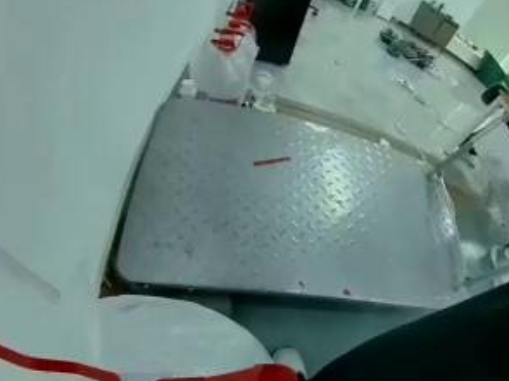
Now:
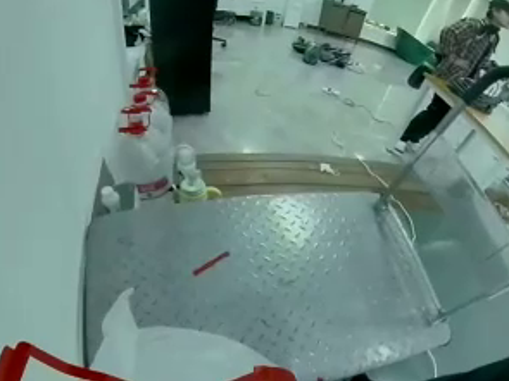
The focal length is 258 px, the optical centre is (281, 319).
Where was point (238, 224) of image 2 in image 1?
[303, 141]
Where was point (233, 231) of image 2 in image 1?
[297, 144]
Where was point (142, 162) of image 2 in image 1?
[221, 77]
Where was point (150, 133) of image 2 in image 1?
[237, 55]
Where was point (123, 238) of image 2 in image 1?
[194, 117]
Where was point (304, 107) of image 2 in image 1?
[378, 89]
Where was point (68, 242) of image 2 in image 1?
[146, 100]
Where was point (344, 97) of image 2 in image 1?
[417, 93]
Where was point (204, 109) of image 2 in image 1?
[283, 61]
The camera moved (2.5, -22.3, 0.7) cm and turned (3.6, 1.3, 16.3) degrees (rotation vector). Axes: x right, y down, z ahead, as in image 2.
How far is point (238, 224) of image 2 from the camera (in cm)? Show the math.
Match in image 1: (303, 141)
Lens distortion: too large to triangulate
Estimated depth ≈ 73.0 cm
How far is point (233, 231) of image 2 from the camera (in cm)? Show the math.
Match in image 1: (297, 144)
Lens distortion: too large to triangulate
Estimated depth ≈ 71.9 cm
